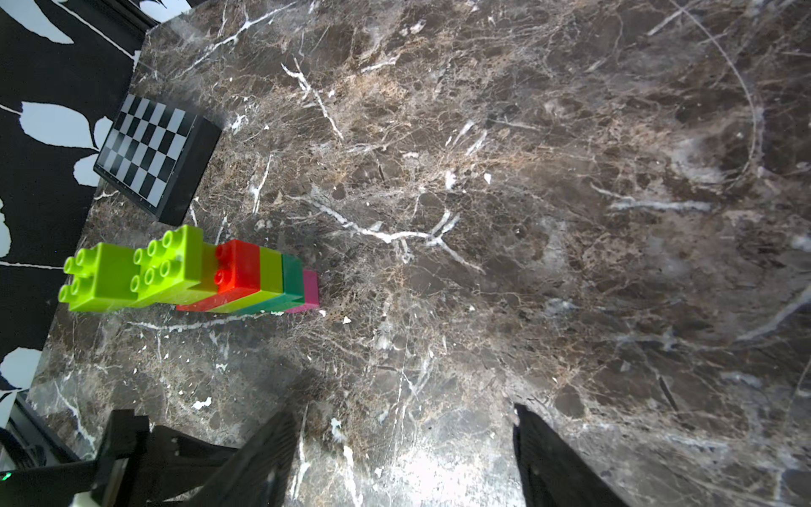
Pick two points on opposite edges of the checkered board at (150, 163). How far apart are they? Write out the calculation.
Physical size ≈ 13.9 cm
Edge pixels: (134, 201), (175, 108)
Apparent size = √((175 − 134)² + (201 − 108)²) = 102 px
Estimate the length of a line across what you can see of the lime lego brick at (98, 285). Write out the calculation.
Physical size ≈ 3.8 cm
Edge pixels: (98, 243), (98, 311)
Apparent size = 311 − 243 = 68 px
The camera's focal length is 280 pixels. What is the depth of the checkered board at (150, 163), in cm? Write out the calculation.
Depth = focal length × physical size ÷ apparent size = 280 × 13.9 ÷ 102 = 38.2 cm
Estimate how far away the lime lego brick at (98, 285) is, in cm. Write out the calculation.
Depth = focal length × physical size ÷ apparent size = 280 × 3.8 ÷ 68 = 15.6 cm
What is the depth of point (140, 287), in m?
0.166
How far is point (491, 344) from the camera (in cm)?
20.1
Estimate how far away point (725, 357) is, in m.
0.151
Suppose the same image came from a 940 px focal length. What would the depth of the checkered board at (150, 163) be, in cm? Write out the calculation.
Depth = focal length × physical size ÷ apparent size = 940 × 13.9 ÷ 102 = 128.1 cm
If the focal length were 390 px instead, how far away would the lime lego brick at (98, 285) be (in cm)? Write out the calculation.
Depth = focal length × physical size ÷ apparent size = 390 × 3.8 ÷ 68 = 21.8 cm
